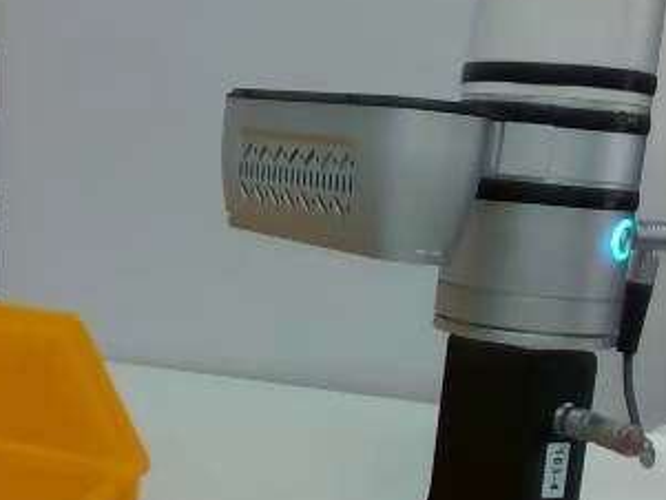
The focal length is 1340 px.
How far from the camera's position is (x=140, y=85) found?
34.42 inches

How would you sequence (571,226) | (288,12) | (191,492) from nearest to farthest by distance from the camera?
(571,226) → (191,492) → (288,12)

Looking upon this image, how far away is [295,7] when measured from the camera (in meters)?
0.85

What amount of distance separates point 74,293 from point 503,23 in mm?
580

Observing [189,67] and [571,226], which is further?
[189,67]

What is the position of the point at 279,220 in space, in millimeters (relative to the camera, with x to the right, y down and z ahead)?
(-16, -9, 397)

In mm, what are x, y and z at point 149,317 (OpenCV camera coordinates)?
(-124, 45, 908)

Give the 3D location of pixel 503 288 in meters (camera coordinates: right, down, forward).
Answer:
(0.048, 0.011, 0.385)

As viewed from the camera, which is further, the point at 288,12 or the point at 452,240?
the point at 288,12

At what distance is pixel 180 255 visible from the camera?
894 mm

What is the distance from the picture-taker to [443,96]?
0.84 metres

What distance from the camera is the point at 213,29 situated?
858 mm

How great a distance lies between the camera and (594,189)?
0.38 meters

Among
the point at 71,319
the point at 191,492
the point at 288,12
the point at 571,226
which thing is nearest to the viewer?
the point at 571,226

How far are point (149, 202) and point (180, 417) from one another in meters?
0.16

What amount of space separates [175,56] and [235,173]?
47.2 cm

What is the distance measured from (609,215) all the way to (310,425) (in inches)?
17.51

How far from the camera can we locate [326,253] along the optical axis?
2.877ft

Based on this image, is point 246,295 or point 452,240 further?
point 246,295

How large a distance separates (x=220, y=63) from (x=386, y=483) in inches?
11.73

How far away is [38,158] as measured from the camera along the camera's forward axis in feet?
2.94

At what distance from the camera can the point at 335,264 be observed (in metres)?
0.88

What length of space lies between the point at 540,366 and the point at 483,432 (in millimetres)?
27
